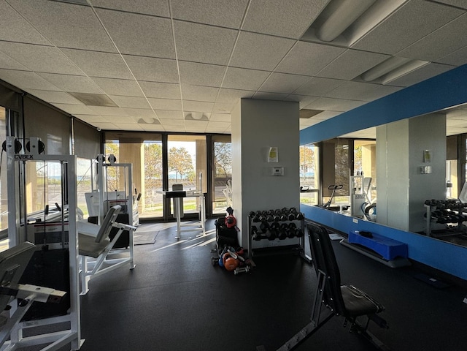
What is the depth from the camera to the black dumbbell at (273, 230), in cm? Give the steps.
Edge pixels: (272, 222), (272, 240)
True span parallel to the image plane: about 29.3 cm
Span in the image = 240 - 222 = 18 px
Focal length: about 210 px
Distance = focal length * true span / span in the image = 210 * 29.3 / 18 = 341.8 cm
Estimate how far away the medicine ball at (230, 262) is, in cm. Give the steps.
Edge pixels: (229, 252), (229, 271)
True span parallel to the image plane: about 26.8 cm
Span in the image = 271 - 252 = 19 px
Distance = focal length * true span / span in the image = 210 * 26.8 / 19 = 296.2 cm
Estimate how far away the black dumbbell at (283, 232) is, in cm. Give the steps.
Edge pixels: (283, 223), (282, 240)
True span parallel to the image plane: about 27.6 cm
Span in the image = sqrt((283 - 282)^2 + (240 - 223)^2) = 17 px
Distance = focal length * true span / span in the image = 210 * 27.6 / 17 = 340.9 cm
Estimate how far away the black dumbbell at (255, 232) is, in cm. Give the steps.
Edge pixels: (254, 225), (256, 240)
True span parallel to the image plane: about 24.7 cm
Span in the image = sqrt((256 - 254)^2 + (240 - 225)^2) = 15 px
Distance = focal length * true span / span in the image = 210 * 24.7 / 15 = 345.8 cm
